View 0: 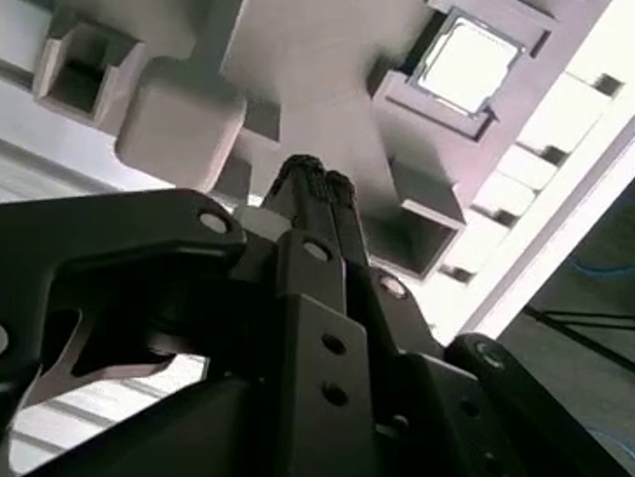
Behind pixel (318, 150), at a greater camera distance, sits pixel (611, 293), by 113 cm.
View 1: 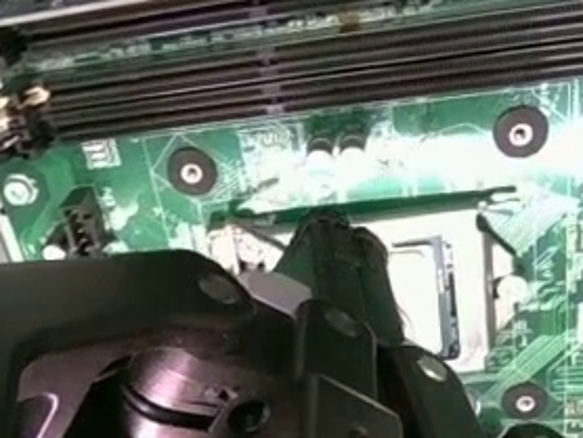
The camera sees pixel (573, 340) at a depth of 21 cm.
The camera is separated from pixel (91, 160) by 20 cm.
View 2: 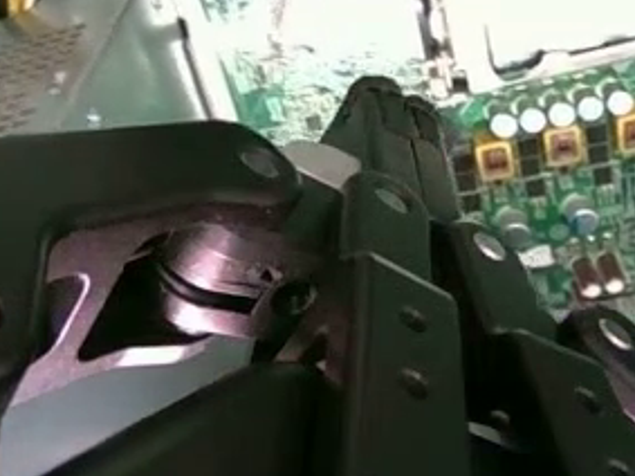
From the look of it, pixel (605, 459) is 9 cm from the camera.
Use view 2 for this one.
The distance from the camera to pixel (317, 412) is 8 cm.
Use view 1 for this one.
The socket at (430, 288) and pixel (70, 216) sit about 9 cm from each other.
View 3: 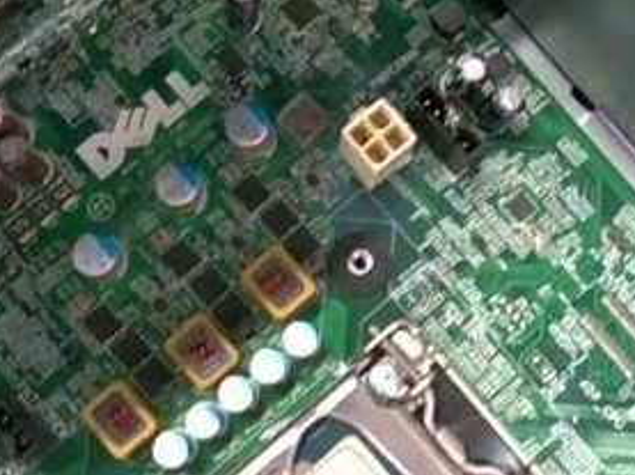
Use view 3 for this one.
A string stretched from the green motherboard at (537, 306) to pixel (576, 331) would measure 1 cm.
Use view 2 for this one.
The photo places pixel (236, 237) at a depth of 11 cm.
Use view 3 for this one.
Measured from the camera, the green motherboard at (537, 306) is 17 cm away.
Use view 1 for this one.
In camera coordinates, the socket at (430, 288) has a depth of 20 cm.
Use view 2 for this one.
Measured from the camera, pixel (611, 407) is 10 cm away.
